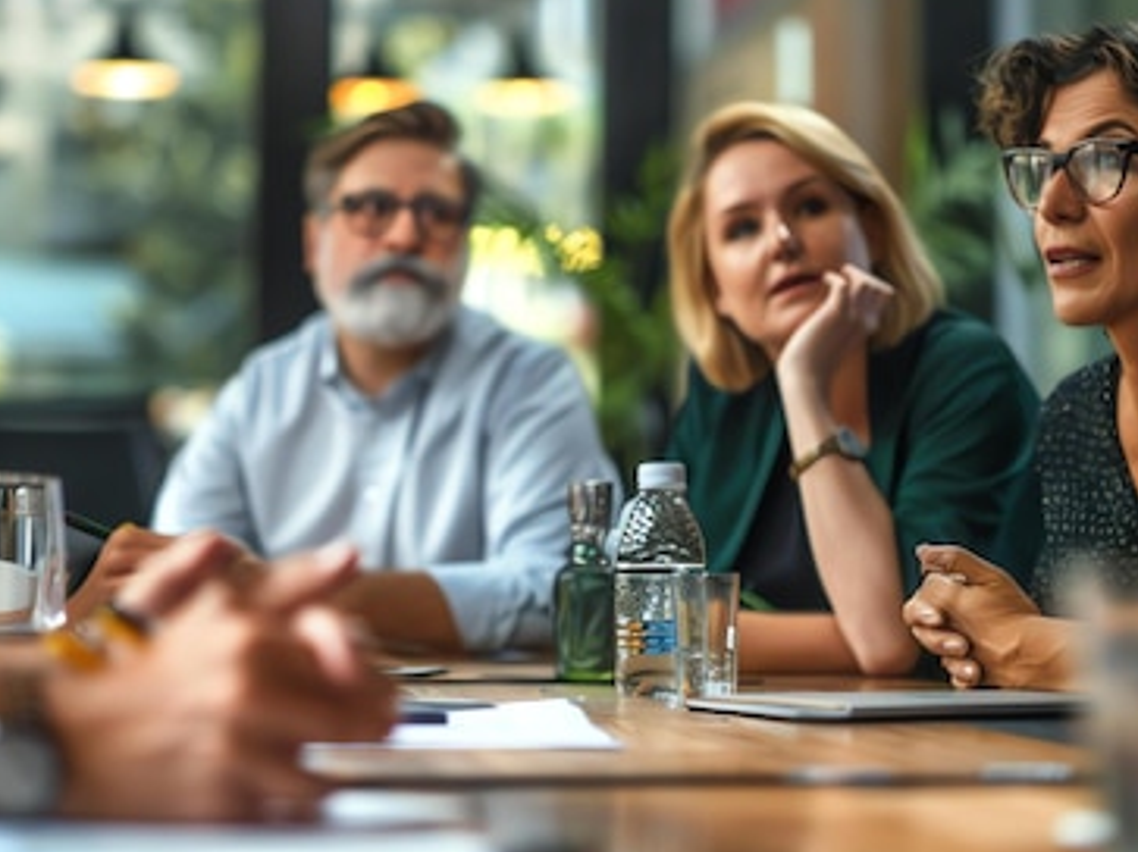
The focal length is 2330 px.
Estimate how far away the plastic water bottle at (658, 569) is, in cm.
242.6
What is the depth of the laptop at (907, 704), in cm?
193.8
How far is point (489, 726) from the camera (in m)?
1.729
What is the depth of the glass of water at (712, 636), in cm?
220.1
